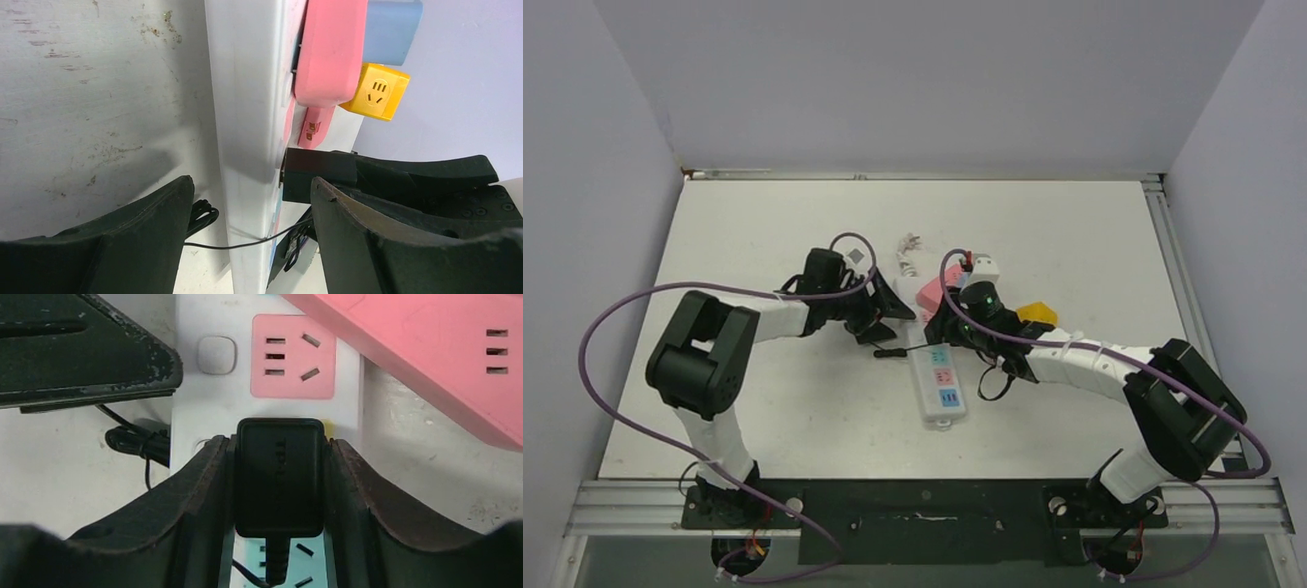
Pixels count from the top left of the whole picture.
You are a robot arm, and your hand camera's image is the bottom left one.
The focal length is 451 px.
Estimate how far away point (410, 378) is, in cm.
16.6
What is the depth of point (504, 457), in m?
0.18
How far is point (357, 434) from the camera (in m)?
0.18
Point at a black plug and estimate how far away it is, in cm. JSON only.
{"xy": [279, 490], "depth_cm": 13.5}
